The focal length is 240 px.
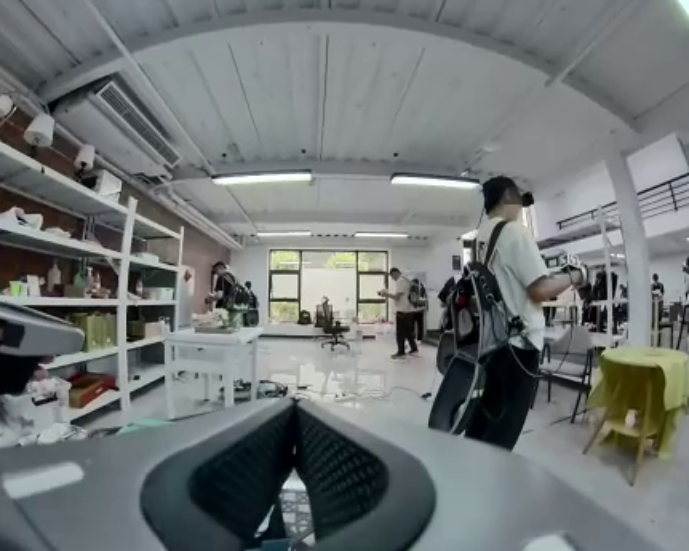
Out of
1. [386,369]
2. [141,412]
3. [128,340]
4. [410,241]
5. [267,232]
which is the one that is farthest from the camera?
[410,241]

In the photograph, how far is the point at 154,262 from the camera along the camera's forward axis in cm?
206.7

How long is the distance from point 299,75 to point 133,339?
2908mm

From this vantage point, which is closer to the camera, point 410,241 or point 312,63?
point 312,63

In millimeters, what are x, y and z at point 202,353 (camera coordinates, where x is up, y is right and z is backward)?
(-626, -1107, -1634)

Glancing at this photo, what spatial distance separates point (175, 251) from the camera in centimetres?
272.2

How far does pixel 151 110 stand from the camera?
1621 mm

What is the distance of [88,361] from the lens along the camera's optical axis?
149.7 centimetres

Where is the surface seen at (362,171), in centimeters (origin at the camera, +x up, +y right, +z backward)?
(133.8, 25.1, -302.7)

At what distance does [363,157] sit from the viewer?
9.773ft

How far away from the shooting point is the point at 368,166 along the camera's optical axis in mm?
3047

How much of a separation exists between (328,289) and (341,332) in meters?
1.01

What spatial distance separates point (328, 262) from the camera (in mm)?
5417

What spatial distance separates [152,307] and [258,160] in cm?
239.1

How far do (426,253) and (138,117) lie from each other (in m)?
5.73

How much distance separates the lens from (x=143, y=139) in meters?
1.65

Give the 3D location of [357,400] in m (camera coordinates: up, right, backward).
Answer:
(-1.322, 0.167, -2.415)

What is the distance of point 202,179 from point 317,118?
1.76m

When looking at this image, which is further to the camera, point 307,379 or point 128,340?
point 307,379

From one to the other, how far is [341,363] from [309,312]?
5.640ft

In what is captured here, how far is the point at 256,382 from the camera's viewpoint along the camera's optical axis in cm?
213.7

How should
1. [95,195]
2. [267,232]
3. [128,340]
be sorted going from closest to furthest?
1. [95,195]
2. [128,340]
3. [267,232]
